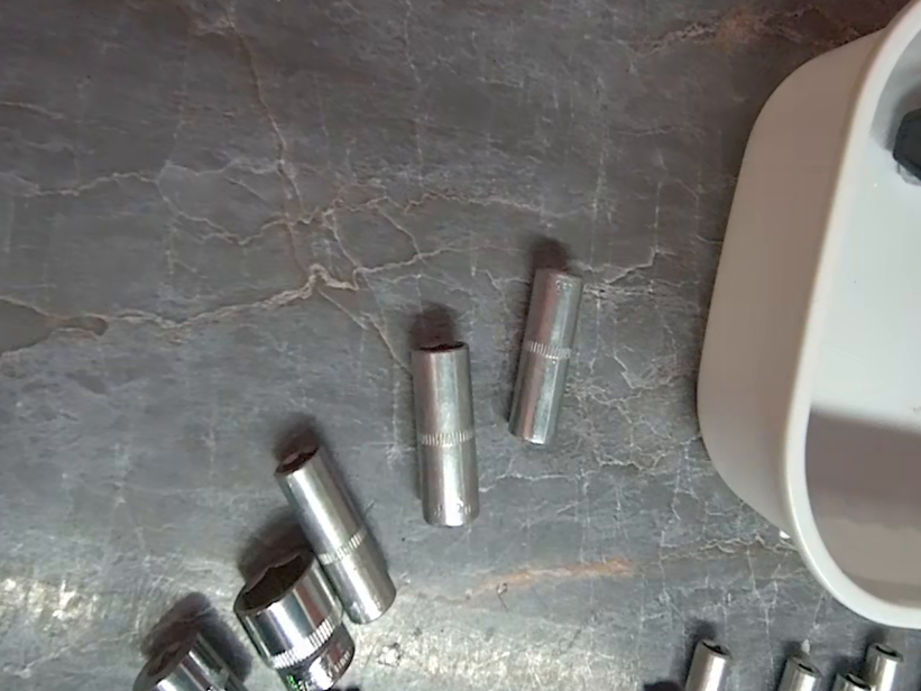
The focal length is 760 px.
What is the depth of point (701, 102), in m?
0.24
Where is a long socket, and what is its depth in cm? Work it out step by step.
Position in the image: (441, 362)
Edges: (440, 345), (451, 526)
Size in the image = √((451 - 440)² + (526 - 345)²) = 181 px
Physical size ≈ 5.0 cm
Depth = focal length × physical size / size in the image = 760 × 5.0 / 181 = 21.0 cm
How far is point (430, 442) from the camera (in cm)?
21.5
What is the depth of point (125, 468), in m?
0.20
